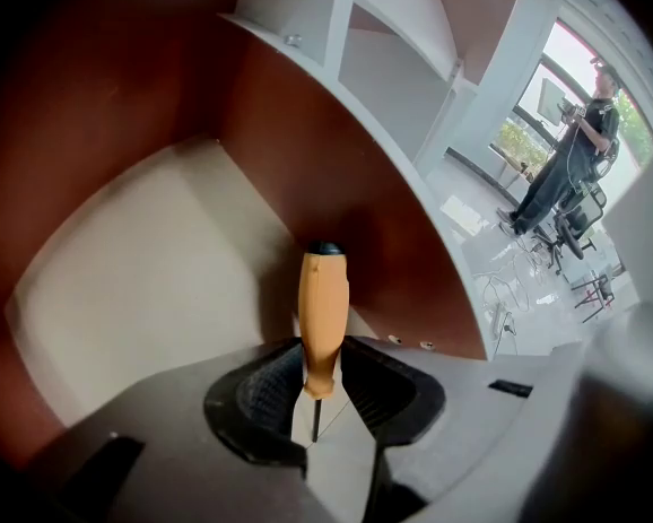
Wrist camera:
Prompt: Now find how far the screwdriver at pixel (324, 313) is from pixel (412, 160). Answer in cm. Reply in plain English.
Response: The segment joining pixel (412, 160) and the screwdriver at pixel (324, 313) has a length of 61 cm.

Prompt: Can you estimate how far pixel (166, 327) is from pixel (313, 280)? Answer in cm. Reply in plain English.
Response: Going straight from pixel (313, 280) to pixel (166, 327) covers 11 cm.

Prompt: Please compute the straight-line distance between pixel (357, 123) and pixel (415, 176). Answer in cm. Reply in plain English.
Response: Going straight from pixel (357, 123) to pixel (415, 176) covers 3 cm.

Prompt: Can you tell me whether the screwdriver at pixel (324, 313) or pixel (412, 160) is closer to the camera? Reply in plain English.
Response: In the depth comparison of the screwdriver at pixel (324, 313) and pixel (412, 160), the closer one is the screwdriver at pixel (324, 313).

Prompt: What depth does the camera see pixel (313, 280) at? Answer in cm. Reply in plain English.
Response: The camera depth at pixel (313, 280) is 9 cm.

Prompt: quick check: pixel (166, 327) or pixel (415, 176) closer to cam? Reply in plain English.
Response: Comparing how far pixel (166, 327) and pixel (415, 176) are from the camera, the nearer is pixel (415, 176).

